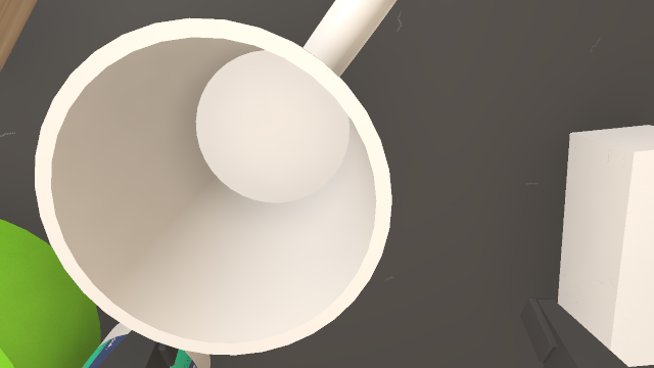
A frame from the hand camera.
- depth at the spot at column 440, row 62: 6.3 in.
- Distance (the mug near column 218, row 180, the block near column 611, row 239): 6.0 in.
- lens-to-mug near column 218, row 180 distance: 6.6 in.
